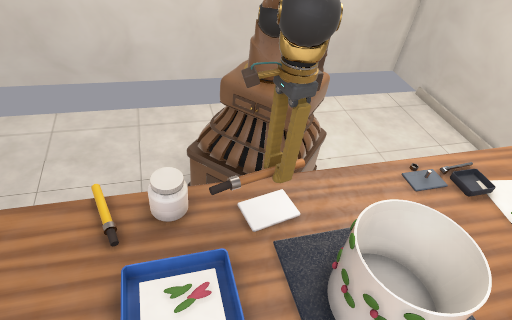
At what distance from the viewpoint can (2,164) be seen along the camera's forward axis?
1834 millimetres

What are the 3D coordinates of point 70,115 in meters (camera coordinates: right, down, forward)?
(-1.198, -0.287, 2.208)

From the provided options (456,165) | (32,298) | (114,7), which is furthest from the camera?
(114,7)

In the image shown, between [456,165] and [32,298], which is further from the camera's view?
[456,165]

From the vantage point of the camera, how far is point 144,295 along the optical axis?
607 millimetres

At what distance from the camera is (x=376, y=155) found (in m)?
2.234

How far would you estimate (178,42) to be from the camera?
8.173ft

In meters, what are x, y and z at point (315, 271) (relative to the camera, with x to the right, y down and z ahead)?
(0.123, 0.231, 0.709)

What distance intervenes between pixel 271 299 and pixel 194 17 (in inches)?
86.83

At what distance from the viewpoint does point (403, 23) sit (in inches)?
114.34

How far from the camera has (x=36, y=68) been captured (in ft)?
7.694

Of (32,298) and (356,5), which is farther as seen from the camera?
(356,5)

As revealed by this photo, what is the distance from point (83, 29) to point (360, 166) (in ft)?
6.949

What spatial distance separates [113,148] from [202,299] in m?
1.623

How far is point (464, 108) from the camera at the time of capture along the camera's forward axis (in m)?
2.520

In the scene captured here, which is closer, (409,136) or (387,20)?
(409,136)

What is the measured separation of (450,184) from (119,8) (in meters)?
2.195

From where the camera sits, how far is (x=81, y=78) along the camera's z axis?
97.42 inches

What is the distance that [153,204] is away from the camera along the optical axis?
74.0cm

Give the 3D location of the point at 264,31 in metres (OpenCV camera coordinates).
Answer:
(0.032, -0.480, 1.278)

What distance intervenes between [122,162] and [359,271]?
168.5cm

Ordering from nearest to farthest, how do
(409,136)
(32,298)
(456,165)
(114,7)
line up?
(32,298) < (456,165) < (114,7) < (409,136)

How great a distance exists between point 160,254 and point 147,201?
0.152 m
